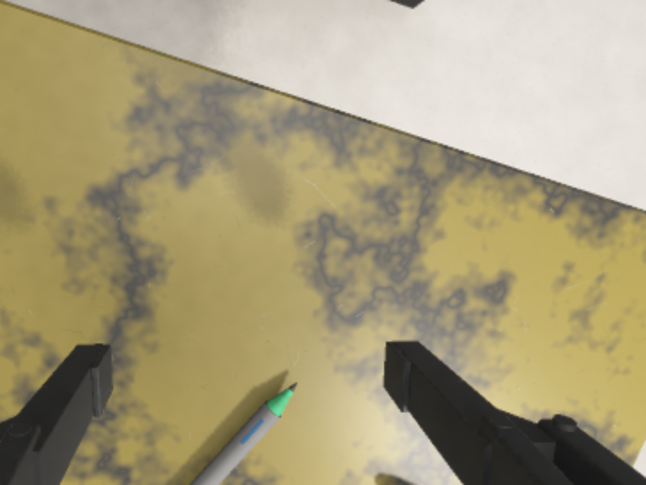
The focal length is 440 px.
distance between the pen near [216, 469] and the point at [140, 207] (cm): 13.0
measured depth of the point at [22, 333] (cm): 18.3
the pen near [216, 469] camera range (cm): 20.9
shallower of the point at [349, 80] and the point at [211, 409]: point at [211, 409]
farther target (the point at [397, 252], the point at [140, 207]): point at [397, 252]
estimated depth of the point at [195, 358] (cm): 20.6
